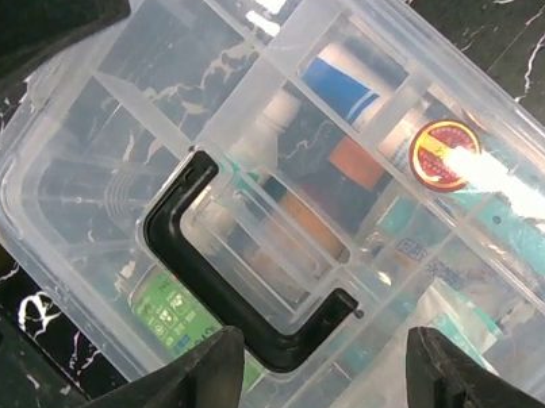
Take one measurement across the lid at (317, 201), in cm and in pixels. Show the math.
Physical size ≈ 16.3 cm
Opposite edges: (147, 372), (463, 57)
Apparent size = √((463 − 147)² + (372 − 57)²) = 446 px
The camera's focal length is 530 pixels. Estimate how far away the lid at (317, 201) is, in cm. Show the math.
Distance = focal length × physical size ÷ apparent size = 530 × 16.3 ÷ 446 = 19.4 cm
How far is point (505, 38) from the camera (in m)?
0.286
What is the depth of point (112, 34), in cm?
19.6
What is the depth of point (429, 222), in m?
0.180
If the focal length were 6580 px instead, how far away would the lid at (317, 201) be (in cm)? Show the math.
Distance = focal length × physical size ÷ apparent size = 6580 × 16.3 ÷ 446 = 240.5 cm
